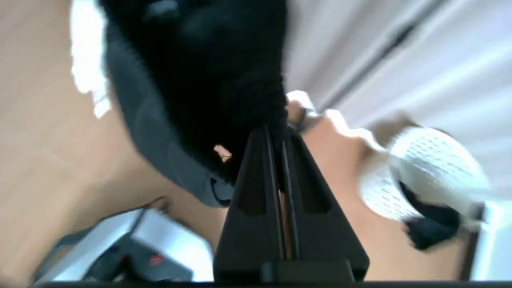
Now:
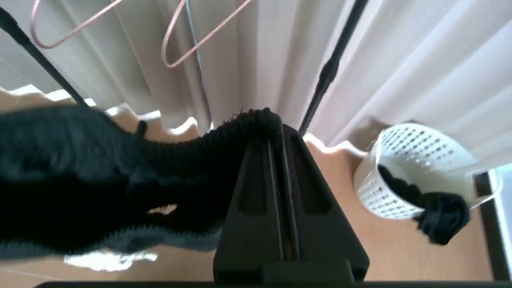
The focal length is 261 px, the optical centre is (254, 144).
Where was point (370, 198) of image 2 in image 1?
[371, 191]
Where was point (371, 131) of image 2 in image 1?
[396, 126]
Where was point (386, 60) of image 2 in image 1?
[453, 53]
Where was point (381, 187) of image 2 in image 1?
[386, 184]
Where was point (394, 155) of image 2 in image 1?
[406, 158]
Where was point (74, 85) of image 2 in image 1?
out of view
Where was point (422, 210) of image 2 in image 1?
[419, 214]
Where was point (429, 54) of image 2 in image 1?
[500, 61]
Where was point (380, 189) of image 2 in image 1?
[384, 185]
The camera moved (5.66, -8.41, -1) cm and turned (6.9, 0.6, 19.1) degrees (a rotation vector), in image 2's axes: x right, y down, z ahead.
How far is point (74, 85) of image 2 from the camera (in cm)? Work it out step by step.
Same point in image 1: out of view, so can't triangulate
Depth ≈ 124.6 cm
